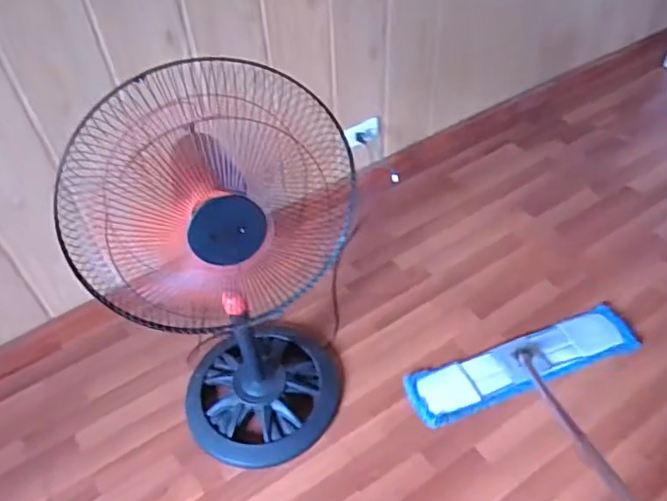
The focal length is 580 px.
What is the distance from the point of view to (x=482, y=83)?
6.484 ft

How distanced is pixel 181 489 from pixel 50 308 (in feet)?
1.951

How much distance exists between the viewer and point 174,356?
1453 mm

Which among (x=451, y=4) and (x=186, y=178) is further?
(x=451, y=4)

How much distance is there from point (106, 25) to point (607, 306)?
54.89 inches

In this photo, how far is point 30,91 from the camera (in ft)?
3.780

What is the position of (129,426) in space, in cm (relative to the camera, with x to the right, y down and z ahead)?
(-48.8, 42.1, 138.7)

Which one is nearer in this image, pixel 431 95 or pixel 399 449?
pixel 399 449

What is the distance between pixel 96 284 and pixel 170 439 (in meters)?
0.655

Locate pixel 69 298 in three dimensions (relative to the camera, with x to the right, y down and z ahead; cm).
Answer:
(-70.1, 12.7, 153.4)

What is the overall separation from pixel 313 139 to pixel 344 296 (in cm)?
65.4

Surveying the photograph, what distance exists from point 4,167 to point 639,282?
1.641 m

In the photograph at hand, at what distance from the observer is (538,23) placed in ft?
6.651

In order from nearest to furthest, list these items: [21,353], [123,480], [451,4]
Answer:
[123,480], [21,353], [451,4]

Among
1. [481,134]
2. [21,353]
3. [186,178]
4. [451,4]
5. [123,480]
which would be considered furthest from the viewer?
[481,134]

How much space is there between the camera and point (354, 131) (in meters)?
1.725

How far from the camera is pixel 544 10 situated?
2021 mm

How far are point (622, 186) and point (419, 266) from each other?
70.0 centimetres

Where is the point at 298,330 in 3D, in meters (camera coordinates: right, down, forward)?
(-0.093, 0.215, 1.551)

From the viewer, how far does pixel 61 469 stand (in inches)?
53.37

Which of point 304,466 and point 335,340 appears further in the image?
point 335,340

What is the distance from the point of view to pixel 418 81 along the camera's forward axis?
70.88 inches

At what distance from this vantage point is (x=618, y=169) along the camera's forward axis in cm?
185.0
